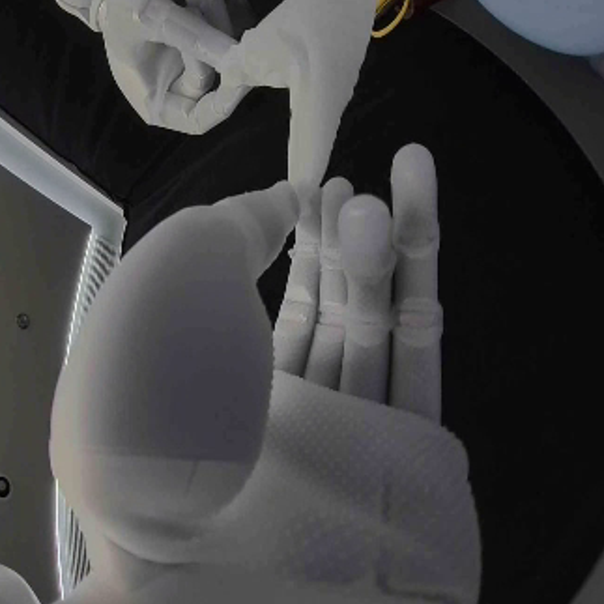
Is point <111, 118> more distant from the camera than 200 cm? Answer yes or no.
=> No
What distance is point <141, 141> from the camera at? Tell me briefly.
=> Roughly 99.2 cm from the viewpoint.
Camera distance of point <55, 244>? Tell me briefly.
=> Maybe 83.1 cm.
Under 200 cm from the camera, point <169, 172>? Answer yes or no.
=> Yes
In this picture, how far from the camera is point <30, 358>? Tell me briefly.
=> It's about 66.4 cm away.
